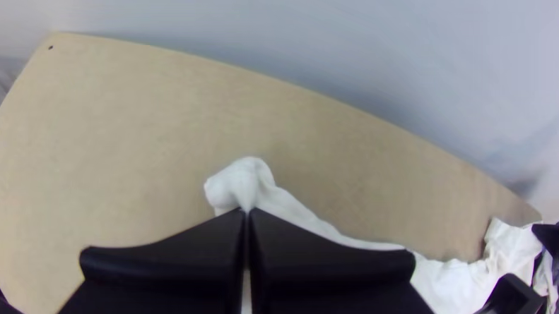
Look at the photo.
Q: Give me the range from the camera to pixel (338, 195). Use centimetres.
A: approximately 19.8 centimeters
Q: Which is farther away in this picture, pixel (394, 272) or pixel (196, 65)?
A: pixel (196, 65)
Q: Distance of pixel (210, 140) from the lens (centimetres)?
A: approximately 18.4 centimeters
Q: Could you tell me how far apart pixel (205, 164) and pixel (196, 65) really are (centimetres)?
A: approximately 10.0 centimeters
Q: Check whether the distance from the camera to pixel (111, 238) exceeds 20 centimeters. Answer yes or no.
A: no
